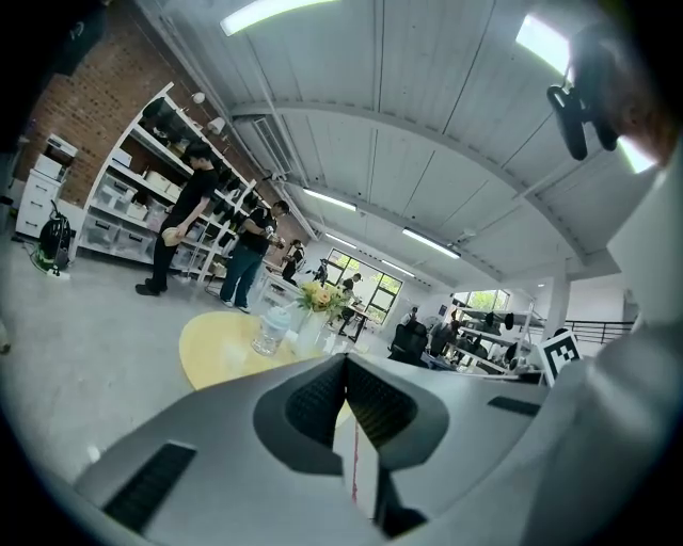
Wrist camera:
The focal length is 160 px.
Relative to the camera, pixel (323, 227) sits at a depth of 4.87 metres.
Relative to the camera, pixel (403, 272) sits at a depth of 4.72 metres.
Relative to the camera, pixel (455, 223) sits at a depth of 2.36 metres.
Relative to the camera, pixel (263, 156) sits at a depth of 2.56 metres.
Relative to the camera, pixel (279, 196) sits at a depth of 3.91 metres.
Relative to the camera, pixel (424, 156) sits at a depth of 1.59 metres.
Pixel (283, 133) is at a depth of 1.95 metres.
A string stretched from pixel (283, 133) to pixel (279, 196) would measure 2.11 metres.
